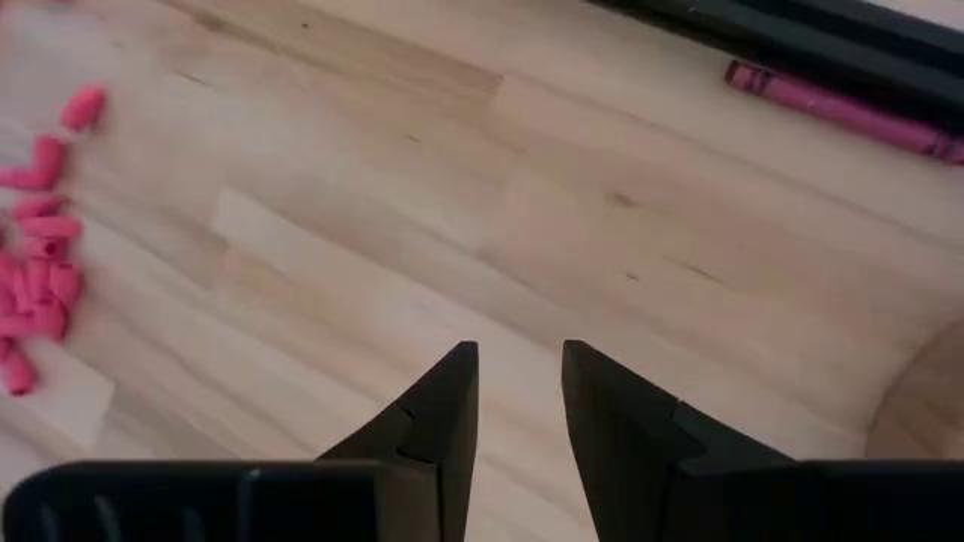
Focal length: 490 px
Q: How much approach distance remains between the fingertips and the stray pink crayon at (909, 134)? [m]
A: Still 0.068 meters.
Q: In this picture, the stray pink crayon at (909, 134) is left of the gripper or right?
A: That's right.
